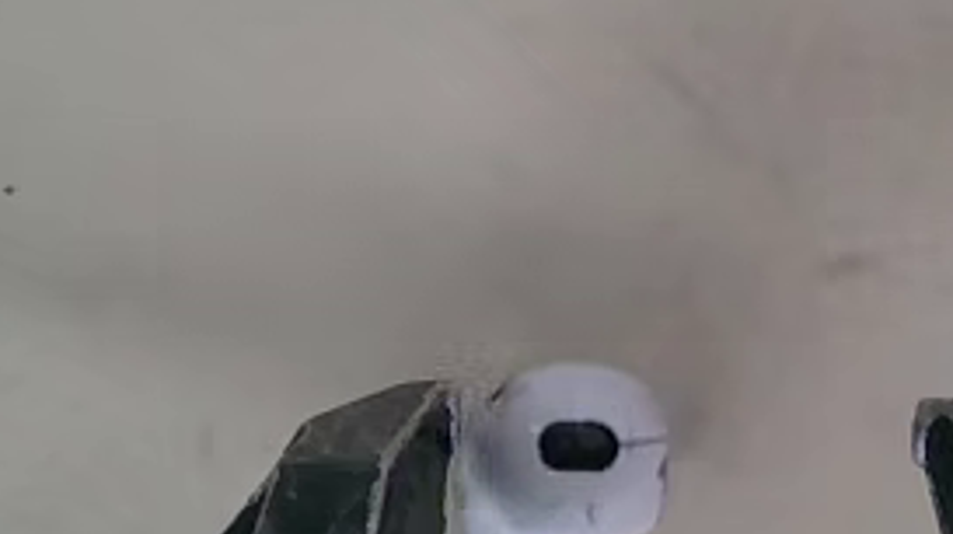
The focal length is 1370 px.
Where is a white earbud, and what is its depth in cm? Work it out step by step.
Position in the image: (560, 451)
Opposite edges: (469, 532), (647, 532)
Size in pixels = 647 - 469 = 178 px
True size ~ 1.5 cm
Distance = focal length * true size / size in pixels = 1370 * 1.5 / 178 = 11.5 cm
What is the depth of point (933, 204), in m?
0.111
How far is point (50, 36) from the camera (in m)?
0.104
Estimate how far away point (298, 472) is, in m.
0.077
